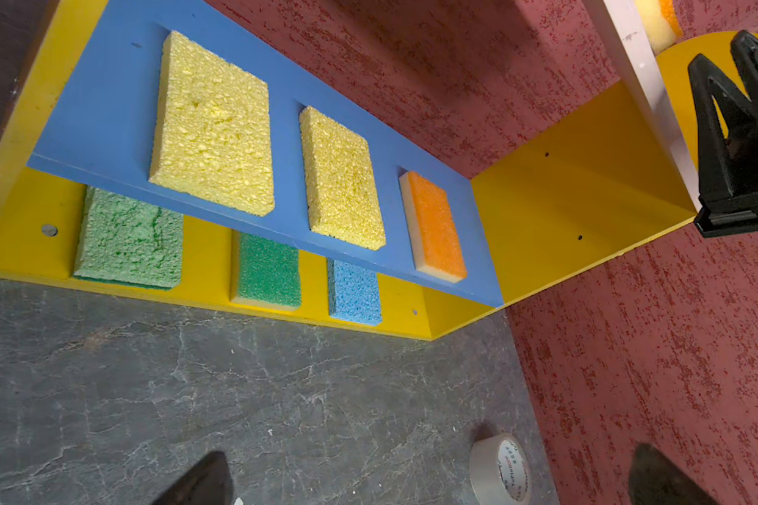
To get to the green sponge at column 132, row 233, what vertical direction in the photo does the yellow sponge at column 213, row 142 need to move in?
Answer:
down
The blue sponge at column 356, row 305: which way does the green sponge at column 132, row 233 have to move to get there, right or left?
Answer:
right
What lateral direction in this image must the yellow sponge at column 213, row 142 travel to become aligned with the gripper?
Answer:
right
Relative to the photo, should the yellow sponge at column 213, row 142 be pushed down or up so it arrives at the blue sponge at column 356, row 305?
Answer:
down
With the camera as the reference point, is the green sponge at column 132, row 233 closer or farther than the blue sponge at column 356, row 305?
Answer:
closer
